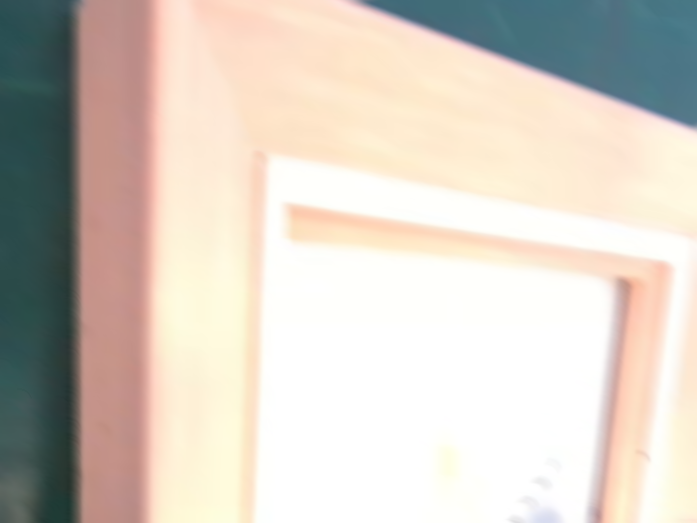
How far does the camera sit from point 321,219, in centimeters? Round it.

~9 centimeters.

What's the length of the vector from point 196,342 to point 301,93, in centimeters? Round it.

~3 centimeters.

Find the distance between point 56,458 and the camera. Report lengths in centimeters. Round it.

~7 centimeters.

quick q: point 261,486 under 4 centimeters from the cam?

No.

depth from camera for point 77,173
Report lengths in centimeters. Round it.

~7 centimeters.

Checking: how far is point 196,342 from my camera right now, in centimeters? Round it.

~7 centimeters.

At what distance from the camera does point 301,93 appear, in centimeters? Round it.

~8 centimeters.

